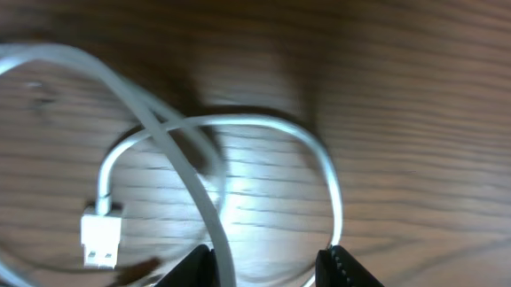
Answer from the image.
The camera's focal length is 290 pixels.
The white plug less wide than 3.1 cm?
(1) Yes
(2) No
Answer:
(1)
